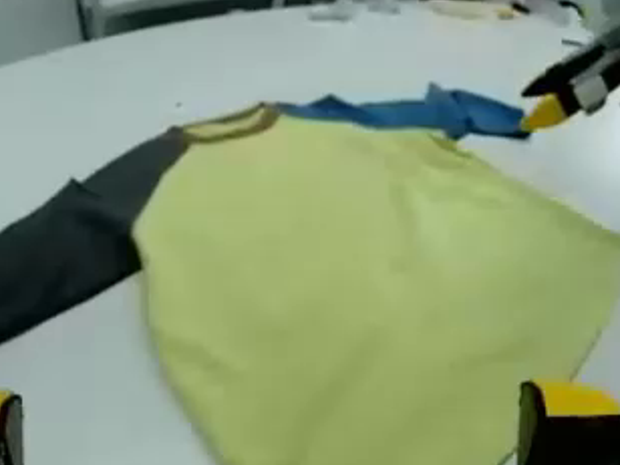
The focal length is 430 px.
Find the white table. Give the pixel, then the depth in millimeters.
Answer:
[216,57], 719 millimeters

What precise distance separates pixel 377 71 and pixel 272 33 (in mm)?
348

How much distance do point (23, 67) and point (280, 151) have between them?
741 millimetres

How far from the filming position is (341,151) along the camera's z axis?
1.392 feet

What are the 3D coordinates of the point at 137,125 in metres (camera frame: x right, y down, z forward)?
(-0.208, -0.129, 0.480)

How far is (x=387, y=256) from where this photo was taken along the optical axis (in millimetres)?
309

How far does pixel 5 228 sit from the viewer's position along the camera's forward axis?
1.010 feet

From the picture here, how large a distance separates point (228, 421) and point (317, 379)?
5.3 cm

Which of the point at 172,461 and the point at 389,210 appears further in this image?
the point at 389,210

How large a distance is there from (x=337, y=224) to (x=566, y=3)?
2.075 m

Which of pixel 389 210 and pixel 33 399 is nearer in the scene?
pixel 33 399

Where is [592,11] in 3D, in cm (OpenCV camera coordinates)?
(27.5, -19.7, 29.9)

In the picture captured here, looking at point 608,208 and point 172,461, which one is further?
point 608,208

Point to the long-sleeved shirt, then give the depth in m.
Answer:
(379, 298), 0.276 m

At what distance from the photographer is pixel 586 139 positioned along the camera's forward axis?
1.639 ft

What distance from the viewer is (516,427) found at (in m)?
0.199

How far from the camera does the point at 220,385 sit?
220mm

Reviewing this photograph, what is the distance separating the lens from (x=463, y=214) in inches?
13.82

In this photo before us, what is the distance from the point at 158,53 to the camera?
2.486ft
